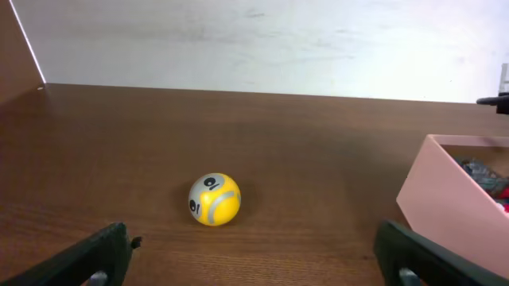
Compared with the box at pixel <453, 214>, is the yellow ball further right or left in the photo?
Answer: left
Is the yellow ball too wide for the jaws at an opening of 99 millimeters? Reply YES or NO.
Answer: NO
